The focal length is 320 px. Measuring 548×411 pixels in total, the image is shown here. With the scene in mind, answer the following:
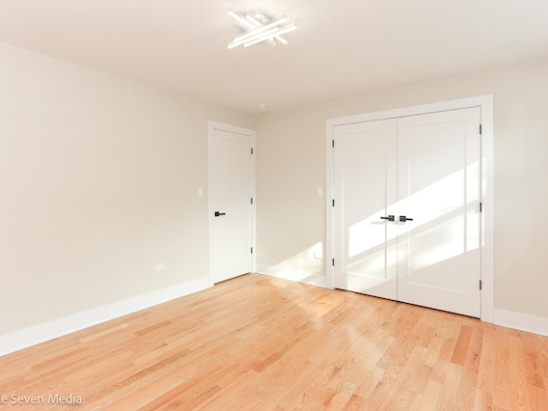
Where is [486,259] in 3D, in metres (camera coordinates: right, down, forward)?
(2.11, 0.53, 3.21)

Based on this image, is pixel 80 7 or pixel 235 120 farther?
pixel 235 120

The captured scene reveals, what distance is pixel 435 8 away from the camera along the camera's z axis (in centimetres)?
212

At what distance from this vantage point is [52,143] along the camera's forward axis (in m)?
2.76

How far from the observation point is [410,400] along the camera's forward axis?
1980 mm

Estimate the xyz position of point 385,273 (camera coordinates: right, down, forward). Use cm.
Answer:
(134, 82, 384)

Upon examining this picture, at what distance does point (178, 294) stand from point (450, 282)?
122 inches

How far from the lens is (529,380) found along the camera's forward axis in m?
2.22

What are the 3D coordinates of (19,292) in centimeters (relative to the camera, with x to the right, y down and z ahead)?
(-213, 73, 257)

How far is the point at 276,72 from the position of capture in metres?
3.17

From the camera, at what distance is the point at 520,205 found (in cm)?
302

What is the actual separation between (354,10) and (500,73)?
1914 millimetres

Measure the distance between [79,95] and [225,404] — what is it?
9.56 feet

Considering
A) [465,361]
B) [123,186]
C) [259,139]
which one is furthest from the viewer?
[259,139]

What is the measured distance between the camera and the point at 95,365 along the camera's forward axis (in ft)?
7.63

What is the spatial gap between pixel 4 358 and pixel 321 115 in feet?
13.5

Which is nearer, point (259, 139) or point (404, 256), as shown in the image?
point (404, 256)

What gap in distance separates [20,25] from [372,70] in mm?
2973

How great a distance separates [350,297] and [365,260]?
500 mm

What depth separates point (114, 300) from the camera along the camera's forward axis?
322 cm

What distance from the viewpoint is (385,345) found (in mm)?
2679

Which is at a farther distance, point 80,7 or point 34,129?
point 34,129

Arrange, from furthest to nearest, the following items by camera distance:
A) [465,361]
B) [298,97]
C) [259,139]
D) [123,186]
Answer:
[259,139]
[298,97]
[123,186]
[465,361]
